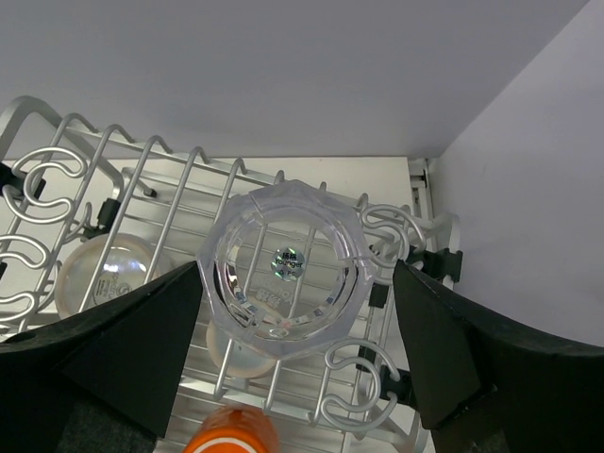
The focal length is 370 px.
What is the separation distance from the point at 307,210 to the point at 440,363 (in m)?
0.072

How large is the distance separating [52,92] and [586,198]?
46.7cm

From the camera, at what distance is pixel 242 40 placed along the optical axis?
0.960ft

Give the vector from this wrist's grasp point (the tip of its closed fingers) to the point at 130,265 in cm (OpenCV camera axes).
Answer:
(-13.7, 1.4, 14.4)

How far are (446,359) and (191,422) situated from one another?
0.412 meters

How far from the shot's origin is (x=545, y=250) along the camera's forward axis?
1.034 feet

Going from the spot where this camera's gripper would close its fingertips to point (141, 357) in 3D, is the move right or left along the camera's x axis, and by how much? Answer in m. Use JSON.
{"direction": "left", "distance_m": 0.039}

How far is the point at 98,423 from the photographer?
79mm

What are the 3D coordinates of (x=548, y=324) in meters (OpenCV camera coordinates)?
(0.204, 0.085, 0.313)

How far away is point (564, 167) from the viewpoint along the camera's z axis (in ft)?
0.956

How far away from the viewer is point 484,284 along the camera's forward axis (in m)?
0.411

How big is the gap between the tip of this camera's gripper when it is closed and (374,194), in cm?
36.6

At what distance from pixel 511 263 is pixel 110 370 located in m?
0.371

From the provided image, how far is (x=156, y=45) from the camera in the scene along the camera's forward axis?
0.295 m

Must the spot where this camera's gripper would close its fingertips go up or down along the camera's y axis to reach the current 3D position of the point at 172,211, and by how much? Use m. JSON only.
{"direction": "up", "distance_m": 0.027}

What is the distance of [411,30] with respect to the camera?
0.288 meters

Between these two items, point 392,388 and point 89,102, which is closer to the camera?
point 392,388

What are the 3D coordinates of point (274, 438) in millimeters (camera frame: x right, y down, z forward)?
(-32, 196, 337)

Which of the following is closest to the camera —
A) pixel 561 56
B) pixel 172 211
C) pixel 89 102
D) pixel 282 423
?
pixel 172 211

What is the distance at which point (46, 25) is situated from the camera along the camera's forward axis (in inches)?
10.66

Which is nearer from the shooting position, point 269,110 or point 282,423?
point 269,110

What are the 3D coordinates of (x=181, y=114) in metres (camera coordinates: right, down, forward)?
(-0.136, -0.117, 0.393)

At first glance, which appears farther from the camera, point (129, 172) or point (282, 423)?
point (282, 423)

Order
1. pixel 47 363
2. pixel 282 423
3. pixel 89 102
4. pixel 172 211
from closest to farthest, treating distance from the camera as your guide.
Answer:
pixel 47 363 < pixel 172 211 < pixel 89 102 < pixel 282 423

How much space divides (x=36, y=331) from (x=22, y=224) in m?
0.478

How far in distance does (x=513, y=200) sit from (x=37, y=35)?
429 millimetres

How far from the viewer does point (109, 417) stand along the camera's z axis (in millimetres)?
84
